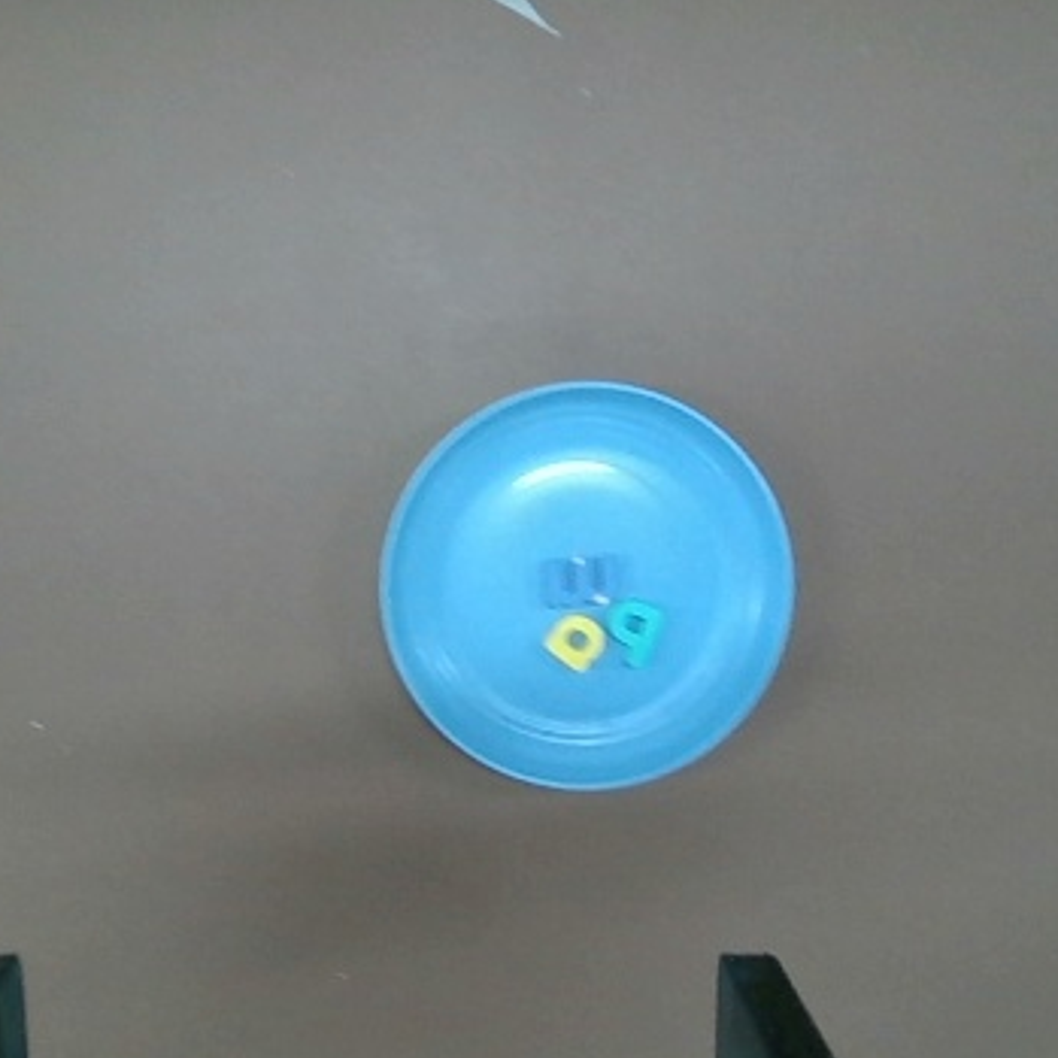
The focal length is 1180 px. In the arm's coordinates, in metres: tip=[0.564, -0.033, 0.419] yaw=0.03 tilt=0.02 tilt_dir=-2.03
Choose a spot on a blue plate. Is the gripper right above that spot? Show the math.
Blue plate: pixel (583, 571)
Going straight down, the gripper lands at: (435, 578)
Offset right in the image ≈ 0.073 m
Offset up in the image ≈ 0.001 m
Image right, in the arm's axes = (cos(yaw), sin(yaw)) = (cos(0.03), sin(0.03)) = (1.000, 0.030)
Image up, in the arm's axes = (-sin(yaw), cos(yaw)) = (-0.030, 1.000)
Move = offset right × image right + offset up × image up = 0.073 × (1.000, 0.030) + 0.001 × (-0.030, 1.000) = (0.073, 0.003) m
Goal = tip + move = (0.564, -0.033) + (0.073, 0.003) = (0.637, -0.030) m
Distance to move = √(0.073² + 0.003²) = 0.073 m
Lined up (within 0.02 m)? 0.073 ≥ 0.02, so no
